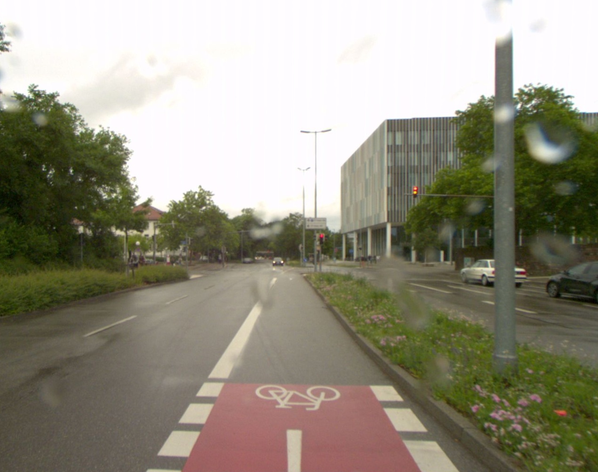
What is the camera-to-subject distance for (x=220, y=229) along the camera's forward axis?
2722 inches

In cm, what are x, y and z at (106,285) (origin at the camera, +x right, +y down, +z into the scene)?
(-768, 193, 1571)

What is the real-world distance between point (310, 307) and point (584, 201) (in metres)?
37.9

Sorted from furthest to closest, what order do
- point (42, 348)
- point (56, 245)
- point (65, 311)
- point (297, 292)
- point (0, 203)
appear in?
point (56, 245)
point (0, 203)
point (297, 292)
point (65, 311)
point (42, 348)

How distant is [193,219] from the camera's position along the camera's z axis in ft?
210

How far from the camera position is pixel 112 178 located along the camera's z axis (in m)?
29.9

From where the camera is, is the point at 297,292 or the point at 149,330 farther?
the point at 297,292

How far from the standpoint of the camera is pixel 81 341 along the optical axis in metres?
7.90

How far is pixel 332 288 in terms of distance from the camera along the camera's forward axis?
16238 millimetres

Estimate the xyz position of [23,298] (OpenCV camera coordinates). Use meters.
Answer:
(-7.55, 1.70, 10.36)

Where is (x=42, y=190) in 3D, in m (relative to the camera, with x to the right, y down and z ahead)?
(-16.25, -2.91, 24.50)

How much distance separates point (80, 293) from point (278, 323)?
7.69 m

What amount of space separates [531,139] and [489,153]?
5.83 m

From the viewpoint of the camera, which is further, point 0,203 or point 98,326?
point 0,203

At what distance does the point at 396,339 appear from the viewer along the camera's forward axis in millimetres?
7158

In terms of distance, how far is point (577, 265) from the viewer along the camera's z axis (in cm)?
3359

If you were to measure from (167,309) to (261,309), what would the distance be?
9.81 ft

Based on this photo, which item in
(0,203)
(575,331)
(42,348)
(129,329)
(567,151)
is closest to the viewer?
(42,348)

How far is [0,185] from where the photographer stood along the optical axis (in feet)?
75.6

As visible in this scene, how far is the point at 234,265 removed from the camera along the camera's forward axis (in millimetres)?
70385

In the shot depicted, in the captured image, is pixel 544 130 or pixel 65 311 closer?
pixel 65 311

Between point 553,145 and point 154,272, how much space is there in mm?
31799

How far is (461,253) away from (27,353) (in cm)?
4644
